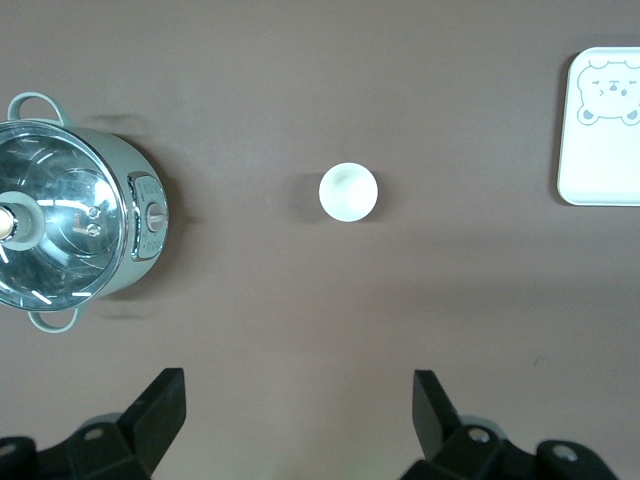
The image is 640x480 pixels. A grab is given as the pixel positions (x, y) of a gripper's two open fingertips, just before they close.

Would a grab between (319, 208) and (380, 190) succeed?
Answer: Yes

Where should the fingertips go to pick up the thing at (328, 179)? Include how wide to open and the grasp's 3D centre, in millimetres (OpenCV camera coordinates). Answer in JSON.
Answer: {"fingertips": [[335, 222], [360, 161]], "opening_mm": 90, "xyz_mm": [34, -73, 541]}

